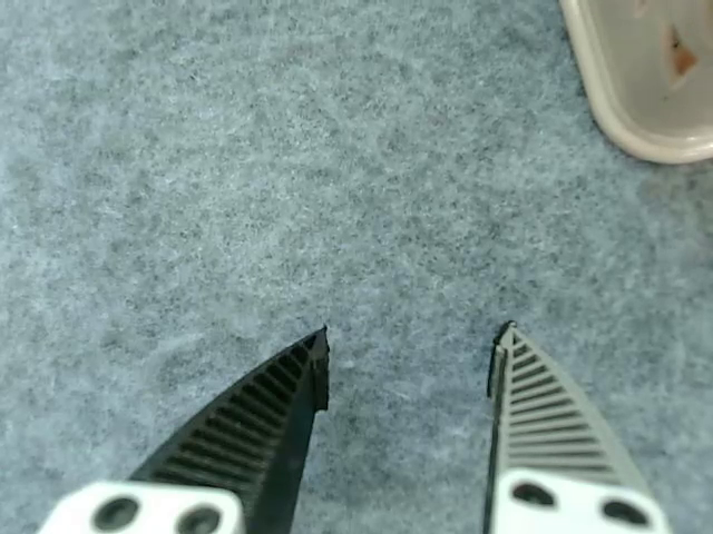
- Say which is nearer to the lens: the point at (67, 283) or the point at (642, 178).
- That would be the point at (642, 178).
- Please give distance of the point at (174, 273) from the point at (46, 396). Answer in millimeters.
- Straight line: 50 mm.
- What distance is there between the point at (67, 283) and the point at (316, 467)? Answer in millimeters.
- roughly 87 mm
- The point at (495, 245) is less than 200 mm from camera, true? Return a boolean.
- True
- Estimate the true distance between the point at (495, 245) and the point at (260, 87). Answer in millimeters.
- Roughly 77 mm.
- what depth is the point at (46, 396) at
Answer in millimeters.
- Approximately 141 mm.
- Estimate depth: the point at (316, 467). Answer in millimeters.
- Somewhere near 125 mm.
- distance camera the point at (260, 87)
Answer in millimeters.
- The depth is 140 mm.
